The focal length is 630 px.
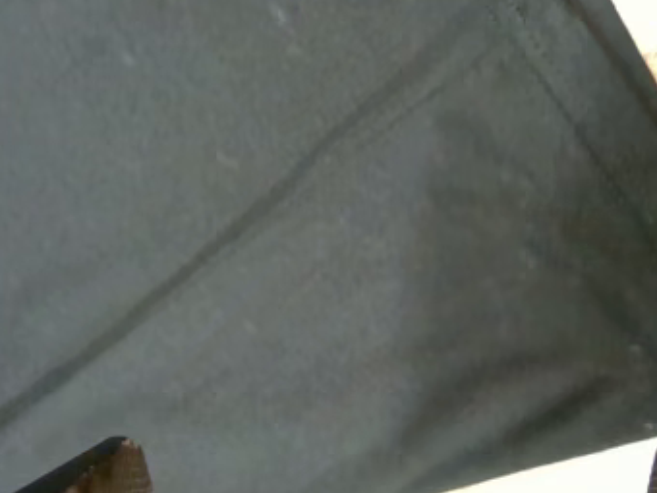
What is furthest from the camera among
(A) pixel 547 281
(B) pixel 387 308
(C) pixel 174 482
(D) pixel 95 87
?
(C) pixel 174 482

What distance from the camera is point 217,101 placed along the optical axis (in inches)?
8.35

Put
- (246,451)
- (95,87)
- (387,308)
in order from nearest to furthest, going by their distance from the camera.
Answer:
(387,308)
(95,87)
(246,451)

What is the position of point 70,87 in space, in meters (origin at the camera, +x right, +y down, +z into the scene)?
(-0.091, -0.057, 0.234)

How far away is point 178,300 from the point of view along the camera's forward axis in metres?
0.244

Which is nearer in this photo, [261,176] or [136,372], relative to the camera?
[261,176]

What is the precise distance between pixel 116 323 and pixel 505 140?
0.556 feet

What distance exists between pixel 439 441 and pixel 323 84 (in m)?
0.127

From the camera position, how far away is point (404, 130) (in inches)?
7.46

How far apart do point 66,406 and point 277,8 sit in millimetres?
196

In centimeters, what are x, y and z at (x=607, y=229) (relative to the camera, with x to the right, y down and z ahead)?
(8.1, -0.5, 17.3)

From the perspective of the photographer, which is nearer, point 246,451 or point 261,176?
point 261,176

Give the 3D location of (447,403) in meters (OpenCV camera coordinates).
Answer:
(0.041, 0.053, 0.211)

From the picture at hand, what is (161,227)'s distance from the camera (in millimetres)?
237

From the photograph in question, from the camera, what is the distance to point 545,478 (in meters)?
0.205

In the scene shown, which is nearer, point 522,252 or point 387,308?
point 522,252

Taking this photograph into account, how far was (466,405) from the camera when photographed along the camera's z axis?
0.682 ft

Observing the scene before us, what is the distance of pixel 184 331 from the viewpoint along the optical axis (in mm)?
247

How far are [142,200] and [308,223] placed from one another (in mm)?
66

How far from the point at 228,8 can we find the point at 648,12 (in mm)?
124

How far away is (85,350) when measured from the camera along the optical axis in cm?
27.1

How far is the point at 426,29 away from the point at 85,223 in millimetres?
150

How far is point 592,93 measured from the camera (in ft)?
0.541
